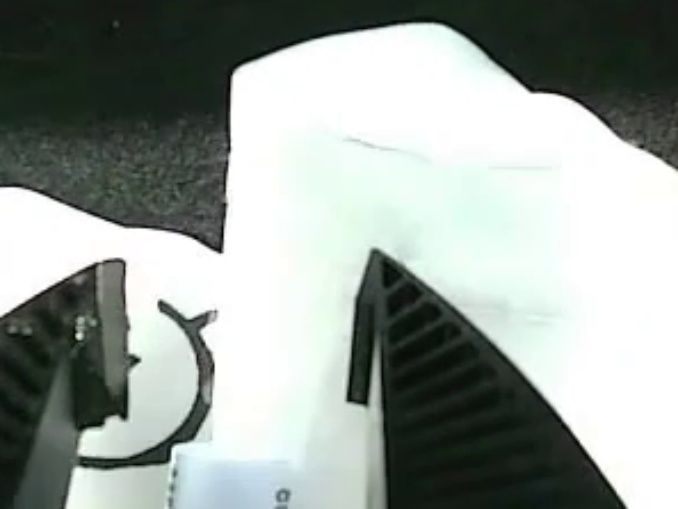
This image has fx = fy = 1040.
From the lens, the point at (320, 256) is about fifteen centimetres away.
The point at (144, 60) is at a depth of fifteen centimetres.
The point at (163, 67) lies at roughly fifteen centimetres from the camera.
